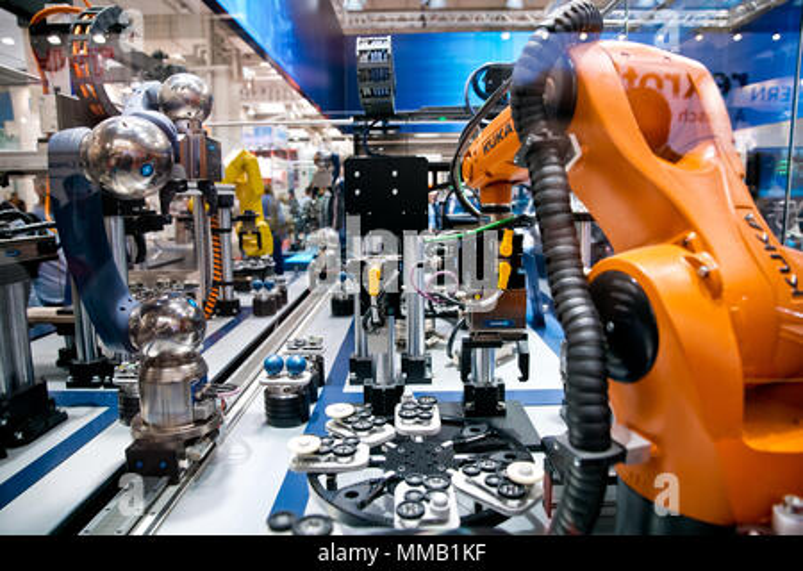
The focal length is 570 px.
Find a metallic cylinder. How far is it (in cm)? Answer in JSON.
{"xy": [118, 256], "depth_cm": 125.9}
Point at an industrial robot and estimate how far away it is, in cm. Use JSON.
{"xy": [102, 288], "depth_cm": 90.3}
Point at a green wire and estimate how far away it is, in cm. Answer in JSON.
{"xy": [471, 232], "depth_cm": 102.8}
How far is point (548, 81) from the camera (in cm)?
64.4
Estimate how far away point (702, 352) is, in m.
0.549
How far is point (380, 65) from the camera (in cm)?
113.9
